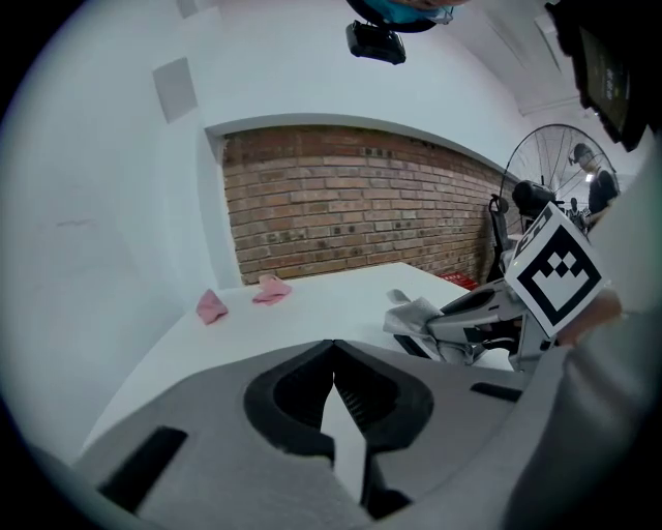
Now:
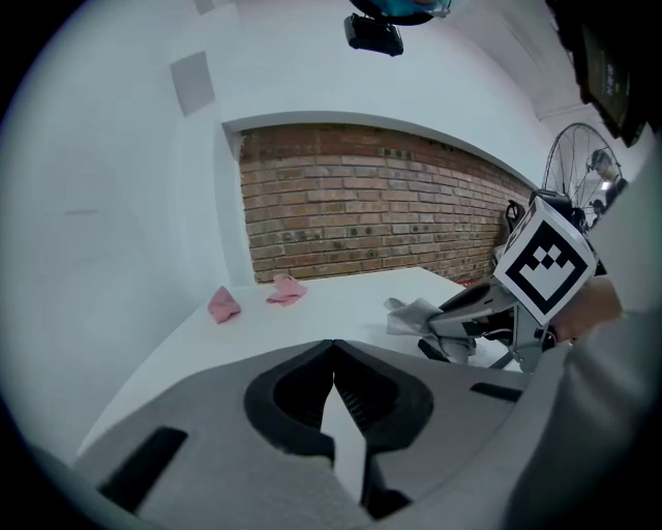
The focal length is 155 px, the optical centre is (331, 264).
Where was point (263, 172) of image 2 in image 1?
[246, 175]
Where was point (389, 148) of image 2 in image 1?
[370, 147]
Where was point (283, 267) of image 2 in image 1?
[270, 268]
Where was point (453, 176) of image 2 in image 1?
[435, 173]
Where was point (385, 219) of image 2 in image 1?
[367, 217]
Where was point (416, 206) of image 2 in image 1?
[398, 203]
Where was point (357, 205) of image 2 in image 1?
[339, 204]
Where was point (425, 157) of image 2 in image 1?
[406, 155]
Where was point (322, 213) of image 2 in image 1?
[305, 214]
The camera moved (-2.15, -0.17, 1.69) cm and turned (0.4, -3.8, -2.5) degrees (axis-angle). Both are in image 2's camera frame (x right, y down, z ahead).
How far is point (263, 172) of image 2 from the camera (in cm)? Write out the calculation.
Match in image 1: (246, 175)
Lens distortion: too large to triangulate
Depth ≈ 61.6 cm
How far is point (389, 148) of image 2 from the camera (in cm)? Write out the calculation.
Match in image 1: (370, 147)
Lens distortion: too large to triangulate
Depth ≈ 67.4 cm
